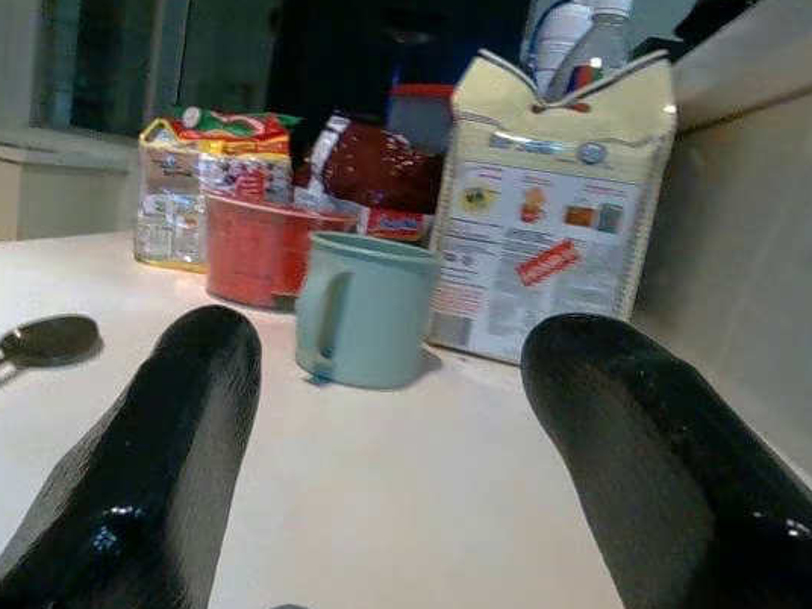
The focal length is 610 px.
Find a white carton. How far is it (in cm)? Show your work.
Position in the image: (546, 223)
Endpoints: (442, 187), (652, 219)
Apparent span = sqrt((652 - 442)^2 + (219 - 187)^2) = 212 px
Real span: about 15.0 cm
Depth = focal length * real span / apparent span = 610 * 15.0 / 212 = 43.2 cm
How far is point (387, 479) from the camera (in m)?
0.253
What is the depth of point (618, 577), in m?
0.079
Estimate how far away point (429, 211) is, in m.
0.558
